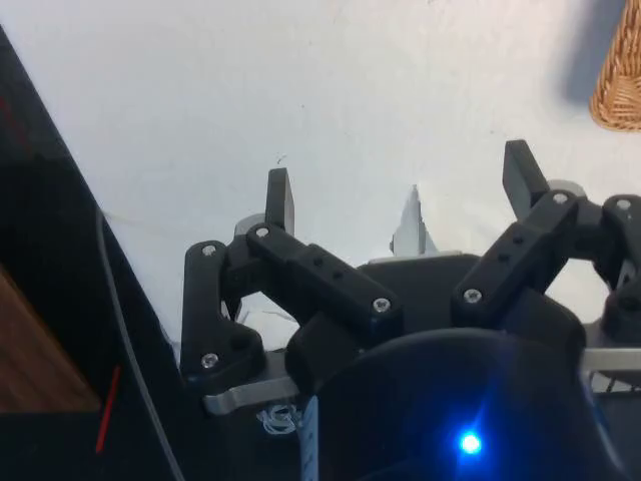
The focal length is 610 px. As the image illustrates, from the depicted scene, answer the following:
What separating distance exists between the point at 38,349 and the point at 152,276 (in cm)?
30.1

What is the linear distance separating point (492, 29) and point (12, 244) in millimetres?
1365

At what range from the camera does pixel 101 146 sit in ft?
2.162

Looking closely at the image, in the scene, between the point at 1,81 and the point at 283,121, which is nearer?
the point at 283,121

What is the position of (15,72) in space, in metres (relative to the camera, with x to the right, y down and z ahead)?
(-0.732, -0.426, 1.465)

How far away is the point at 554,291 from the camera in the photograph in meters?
0.841

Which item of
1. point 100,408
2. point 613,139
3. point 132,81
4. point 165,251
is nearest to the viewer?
point 132,81

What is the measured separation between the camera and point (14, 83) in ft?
4.884

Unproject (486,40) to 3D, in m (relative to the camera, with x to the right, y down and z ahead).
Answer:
(0.150, -0.193, 0.564)

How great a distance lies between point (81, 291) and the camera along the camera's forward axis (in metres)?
1.405

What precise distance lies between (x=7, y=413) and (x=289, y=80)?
0.917 meters

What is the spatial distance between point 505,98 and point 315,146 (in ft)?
0.651

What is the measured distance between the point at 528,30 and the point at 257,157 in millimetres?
297

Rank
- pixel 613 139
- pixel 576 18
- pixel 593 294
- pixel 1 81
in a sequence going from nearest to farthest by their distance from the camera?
pixel 576 18, pixel 613 139, pixel 593 294, pixel 1 81

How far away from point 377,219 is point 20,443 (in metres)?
0.842

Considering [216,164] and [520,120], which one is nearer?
[520,120]

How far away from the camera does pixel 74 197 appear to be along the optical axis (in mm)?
1609

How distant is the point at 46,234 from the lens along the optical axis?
61.17 inches

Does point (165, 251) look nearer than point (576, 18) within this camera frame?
No

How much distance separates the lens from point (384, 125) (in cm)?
63.5

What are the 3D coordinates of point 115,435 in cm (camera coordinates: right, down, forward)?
(-38.7, 34.5, 114.9)

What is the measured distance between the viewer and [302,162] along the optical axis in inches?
26.51

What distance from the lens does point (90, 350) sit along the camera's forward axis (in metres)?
1.268
